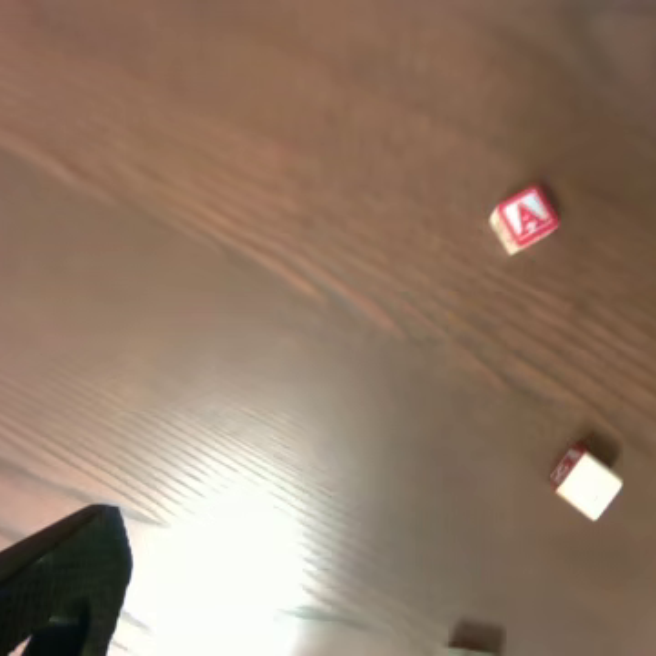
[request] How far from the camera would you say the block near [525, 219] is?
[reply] About 14.5 inches
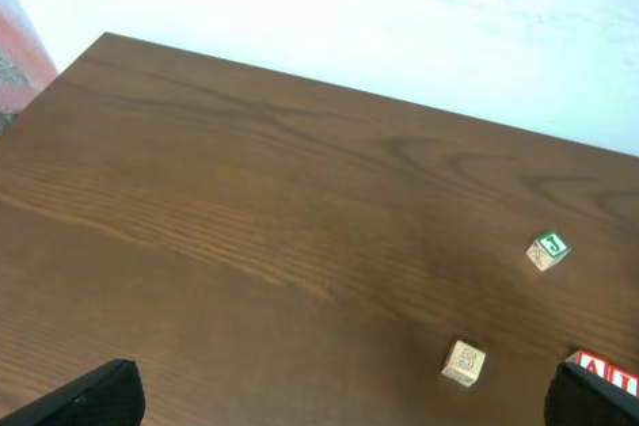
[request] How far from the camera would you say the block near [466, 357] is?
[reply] About 16.8 inches
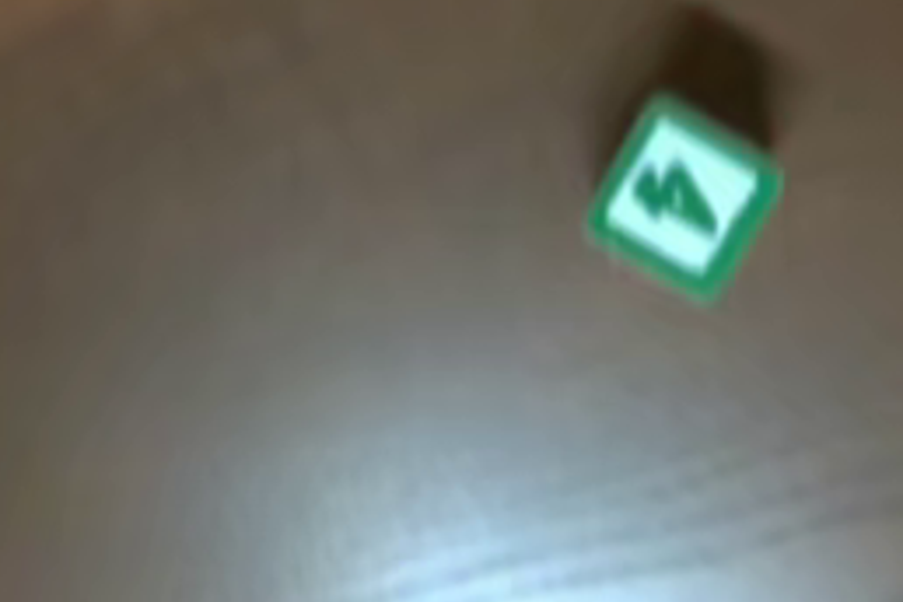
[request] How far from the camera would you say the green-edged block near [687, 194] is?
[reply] About 8.7 inches
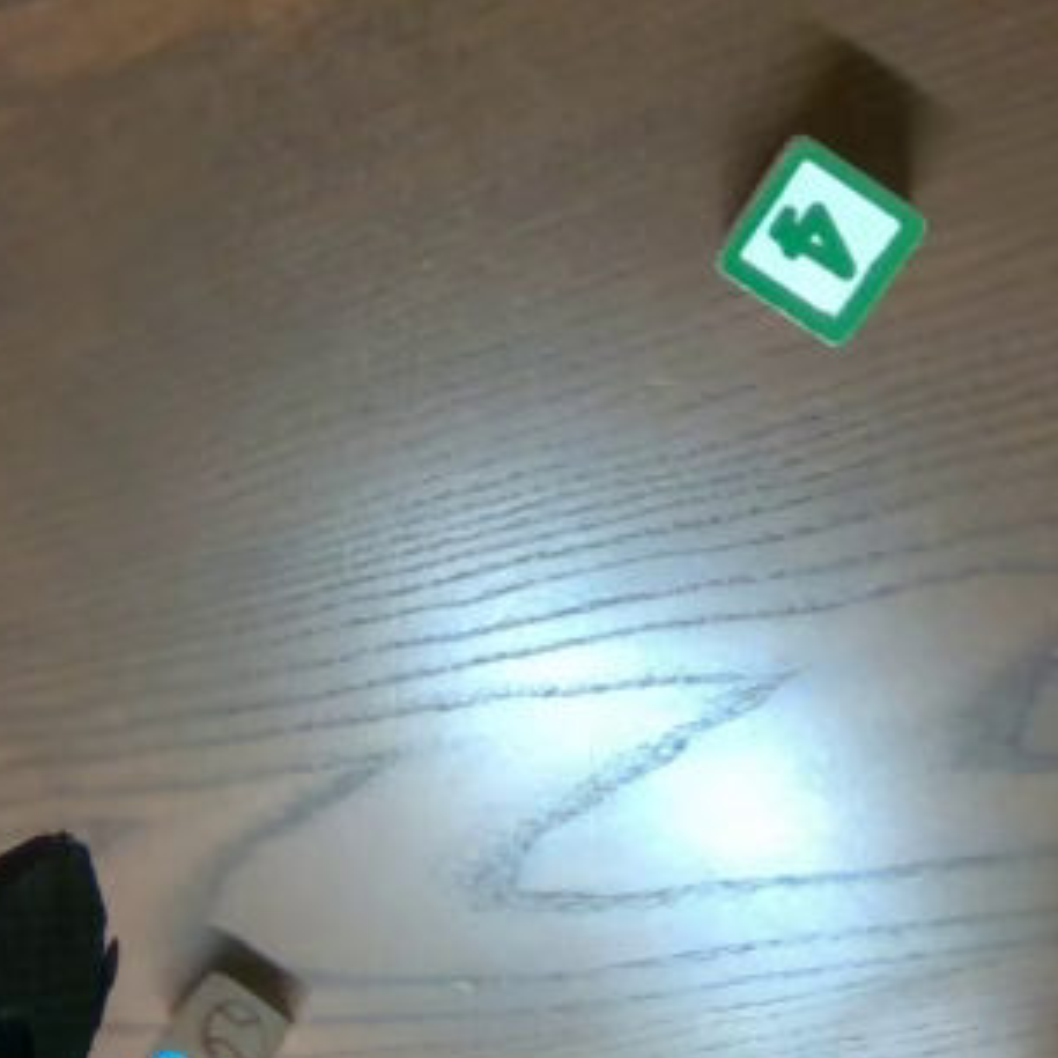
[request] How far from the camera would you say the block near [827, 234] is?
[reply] About 8.4 inches
